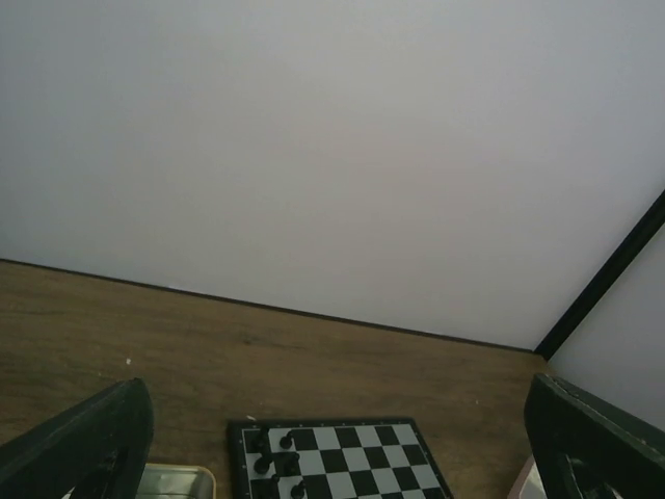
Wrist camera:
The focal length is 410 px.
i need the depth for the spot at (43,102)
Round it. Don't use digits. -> Fifty-three centimetres.
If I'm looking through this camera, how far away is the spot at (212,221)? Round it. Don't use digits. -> Sixty-seven centimetres.
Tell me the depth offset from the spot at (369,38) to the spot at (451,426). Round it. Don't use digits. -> Nine centimetres.
